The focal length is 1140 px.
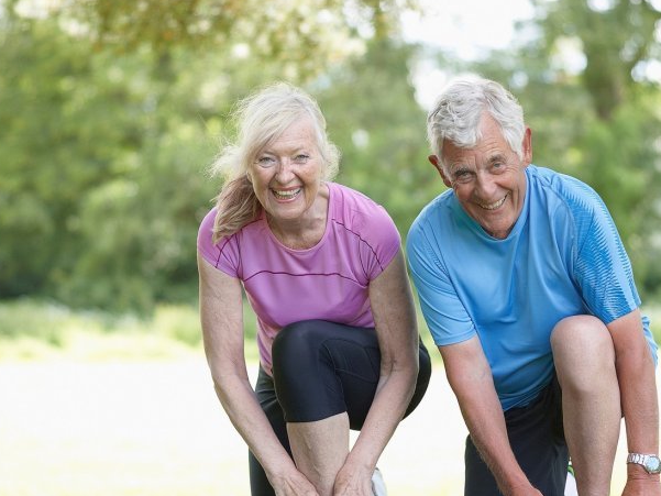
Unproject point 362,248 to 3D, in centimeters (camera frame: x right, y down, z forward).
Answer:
(10, 0, 355)

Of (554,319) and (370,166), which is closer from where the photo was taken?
(554,319)

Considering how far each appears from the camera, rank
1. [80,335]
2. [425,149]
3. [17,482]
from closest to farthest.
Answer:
[17,482]
[80,335]
[425,149]

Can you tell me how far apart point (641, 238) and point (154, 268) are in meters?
10.3

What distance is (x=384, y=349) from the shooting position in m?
3.58

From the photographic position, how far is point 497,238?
3.45 meters

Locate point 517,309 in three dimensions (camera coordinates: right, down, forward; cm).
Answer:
(57, 19, 351)

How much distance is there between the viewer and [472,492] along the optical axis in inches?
151

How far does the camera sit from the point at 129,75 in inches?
900

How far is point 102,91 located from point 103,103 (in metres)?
0.27

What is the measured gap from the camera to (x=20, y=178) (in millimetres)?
24512

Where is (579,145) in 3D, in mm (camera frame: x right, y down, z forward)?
(4914, -2022, 22700)

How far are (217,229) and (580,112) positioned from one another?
1959cm

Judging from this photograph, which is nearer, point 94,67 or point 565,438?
point 565,438

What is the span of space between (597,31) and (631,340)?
19.7m

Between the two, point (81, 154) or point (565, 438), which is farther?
point (81, 154)

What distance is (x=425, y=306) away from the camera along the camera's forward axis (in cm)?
344

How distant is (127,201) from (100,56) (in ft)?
9.53

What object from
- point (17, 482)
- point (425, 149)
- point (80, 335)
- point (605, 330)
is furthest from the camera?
point (425, 149)

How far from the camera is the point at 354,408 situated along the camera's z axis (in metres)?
3.71

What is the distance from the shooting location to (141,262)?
935 inches

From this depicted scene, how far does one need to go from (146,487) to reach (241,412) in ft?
11.8

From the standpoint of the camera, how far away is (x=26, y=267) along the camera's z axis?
84.3 ft
